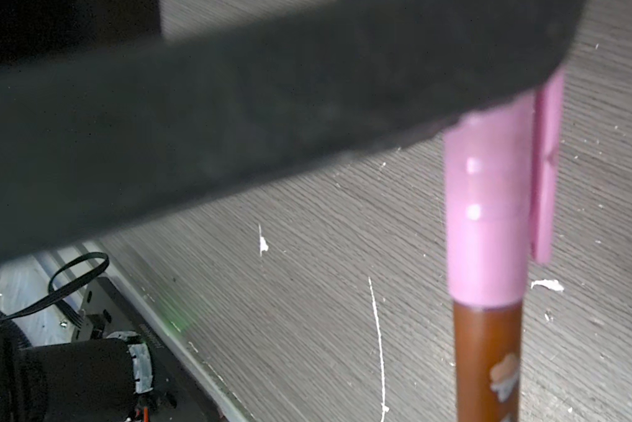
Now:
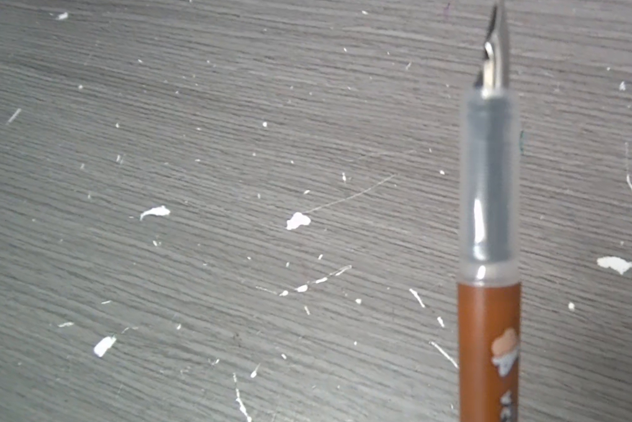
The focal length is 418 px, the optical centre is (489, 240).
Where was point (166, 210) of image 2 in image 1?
[559, 285]
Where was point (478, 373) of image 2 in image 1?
moved
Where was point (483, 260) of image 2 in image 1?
moved
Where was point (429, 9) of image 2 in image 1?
out of view
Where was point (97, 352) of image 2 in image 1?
hidden
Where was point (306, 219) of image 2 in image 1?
out of view
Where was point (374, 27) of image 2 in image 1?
out of view
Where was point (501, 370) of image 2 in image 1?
moved
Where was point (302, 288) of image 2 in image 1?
out of view
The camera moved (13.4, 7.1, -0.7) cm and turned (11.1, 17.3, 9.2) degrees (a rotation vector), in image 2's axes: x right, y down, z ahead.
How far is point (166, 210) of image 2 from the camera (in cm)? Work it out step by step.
Same point in image 1: (559, 285)
Lens distortion: small
With the camera's turn undone = (559, 285) rotated by (-11.1, -17.3, -9.2) degrees = (445, 367)
Parallax in x = 445 - 166 = 279 px
Pixels from centre = 445 - 489 = -44 px
Depth = (focal length * move right - pixels from centre * move ahead) / parallax = (418 * 13.4 - (-44) * (-0.7)) / 279 = (5601.2 - 30.8) / 279 = 5570.4 / 279 = 20.0 cm
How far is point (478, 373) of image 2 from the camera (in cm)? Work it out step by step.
Same point in image 1: it moved, so can't triangulate
Depth ~ 7.2 cm
